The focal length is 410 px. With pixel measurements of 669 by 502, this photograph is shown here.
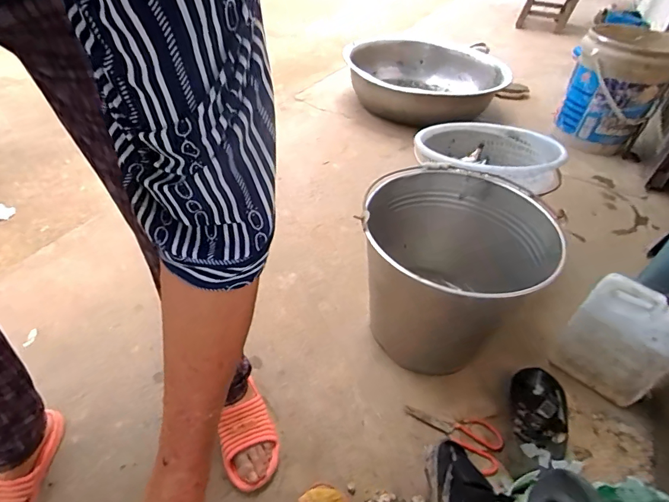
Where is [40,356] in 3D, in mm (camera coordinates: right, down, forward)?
(-550, 197, 745)

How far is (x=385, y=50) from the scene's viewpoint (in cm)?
183.3

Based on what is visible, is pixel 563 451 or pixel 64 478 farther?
pixel 563 451

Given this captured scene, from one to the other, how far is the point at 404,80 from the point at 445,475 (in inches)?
63.52

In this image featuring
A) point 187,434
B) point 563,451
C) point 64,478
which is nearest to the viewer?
point 187,434

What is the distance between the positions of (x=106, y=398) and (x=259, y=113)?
705 mm

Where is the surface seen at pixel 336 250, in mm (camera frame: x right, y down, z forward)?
(4, -1, 1073)

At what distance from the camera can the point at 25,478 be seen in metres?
0.562

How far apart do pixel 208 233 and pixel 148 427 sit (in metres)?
0.599

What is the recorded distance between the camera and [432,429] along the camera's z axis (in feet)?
2.396

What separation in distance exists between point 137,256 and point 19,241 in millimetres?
390

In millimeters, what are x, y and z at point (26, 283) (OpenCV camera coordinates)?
(-684, 73, 883)

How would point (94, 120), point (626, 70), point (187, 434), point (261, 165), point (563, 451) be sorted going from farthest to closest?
1. point (626, 70)
2. point (563, 451)
3. point (94, 120)
4. point (187, 434)
5. point (261, 165)

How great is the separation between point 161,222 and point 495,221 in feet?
2.349

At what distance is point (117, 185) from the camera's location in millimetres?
444

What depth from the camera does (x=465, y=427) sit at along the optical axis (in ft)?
2.411

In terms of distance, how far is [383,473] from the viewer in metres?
0.665

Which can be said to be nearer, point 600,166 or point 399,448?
point 399,448

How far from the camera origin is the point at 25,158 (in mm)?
1370

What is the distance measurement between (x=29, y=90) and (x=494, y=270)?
2.066m

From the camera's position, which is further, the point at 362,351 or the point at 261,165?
the point at 362,351

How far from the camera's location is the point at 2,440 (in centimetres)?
54.7

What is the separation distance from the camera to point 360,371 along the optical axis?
0.790 metres
